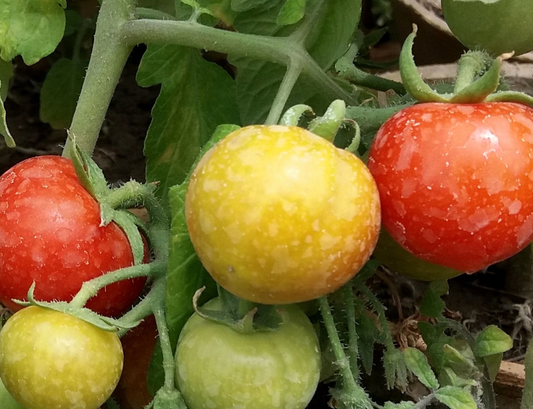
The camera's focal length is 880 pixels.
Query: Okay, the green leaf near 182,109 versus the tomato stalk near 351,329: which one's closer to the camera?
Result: I'd say the tomato stalk.
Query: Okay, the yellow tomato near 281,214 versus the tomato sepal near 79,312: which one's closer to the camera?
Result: I'd say the yellow tomato.
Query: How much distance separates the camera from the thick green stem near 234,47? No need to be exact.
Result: About 12 in.
